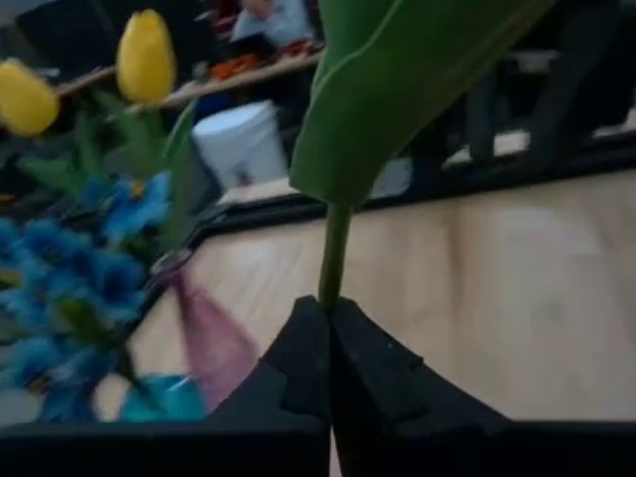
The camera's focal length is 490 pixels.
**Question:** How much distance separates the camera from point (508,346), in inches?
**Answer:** 16.5 in

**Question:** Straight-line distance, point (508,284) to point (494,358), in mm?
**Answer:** 100 mm

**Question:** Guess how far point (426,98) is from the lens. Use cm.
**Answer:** 8.8 cm

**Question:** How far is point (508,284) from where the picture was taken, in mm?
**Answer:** 488 mm

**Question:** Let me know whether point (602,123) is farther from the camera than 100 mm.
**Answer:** Yes

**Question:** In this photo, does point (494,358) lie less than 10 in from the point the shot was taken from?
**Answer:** No

